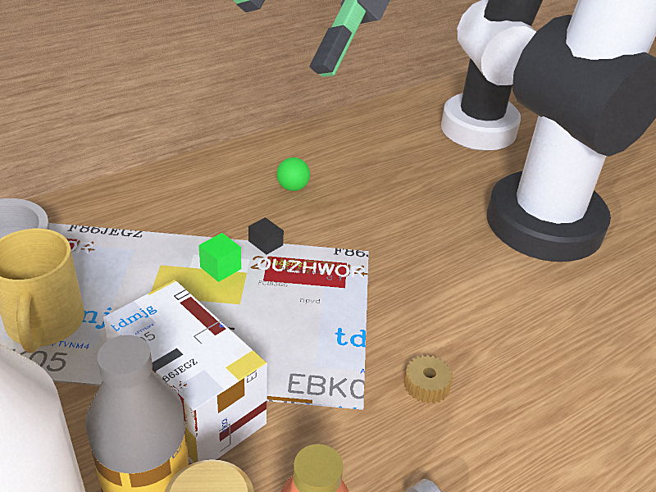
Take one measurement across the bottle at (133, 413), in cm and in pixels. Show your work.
Physical span ≈ 5.8 cm
Edges: (85, 419), (182, 409)
Span in pixels = sqrt((182 - 85)^2 + (419 - 409)^2) = 98 px
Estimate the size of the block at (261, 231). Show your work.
Physical span ≈ 3.8 cm
Edges: (251, 224), (280, 246)
Span in pixels = sqrt((280 - 251)^2 + (246 - 224)^2) = 36 px
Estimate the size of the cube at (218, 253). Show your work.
Physical span ≈ 4.3 cm
Edges: (210, 238), (230, 275)
Span in pixels = sqrt((230 - 210)^2 + (275 - 238)^2) = 42 px
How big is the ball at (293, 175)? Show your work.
Physical span ≈ 3.8 cm
Edges: (293, 157), (293, 190)
Span in pixels = 190 - 157 = 33 px
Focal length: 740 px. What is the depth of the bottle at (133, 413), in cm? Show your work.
Distance = focal length * physical span / span in pixels = 740 * 5.8 / 98 = 43.8 cm
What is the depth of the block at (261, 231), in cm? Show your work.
Distance = focal length * physical span / span in pixels = 740 * 3.8 / 36 = 78.1 cm
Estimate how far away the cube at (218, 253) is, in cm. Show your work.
Distance = focal length * physical span / span in pixels = 740 * 4.3 / 42 = 75.8 cm
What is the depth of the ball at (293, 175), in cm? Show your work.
Distance = focal length * physical span / span in pixels = 740 * 3.8 / 33 = 85.2 cm
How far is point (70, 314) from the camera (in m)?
0.668
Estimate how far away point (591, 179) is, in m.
0.773
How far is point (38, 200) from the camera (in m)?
0.834
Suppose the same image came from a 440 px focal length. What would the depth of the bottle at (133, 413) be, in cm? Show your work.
Distance = focal length * physical span / span in pixels = 440 * 5.8 / 98 = 26.0 cm
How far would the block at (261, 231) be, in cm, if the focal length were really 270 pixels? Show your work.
Distance = focal length * physical span / span in pixels = 270 * 3.8 / 36 = 28.5 cm
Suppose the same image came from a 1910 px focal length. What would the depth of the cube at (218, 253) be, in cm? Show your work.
Distance = focal length * physical span / span in pixels = 1910 * 4.3 / 42 = 195.5 cm
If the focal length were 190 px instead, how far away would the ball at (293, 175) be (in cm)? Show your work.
Distance = focal length * physical span / span in pixels = 190 * 3.8 / 33 = 21.9 cm
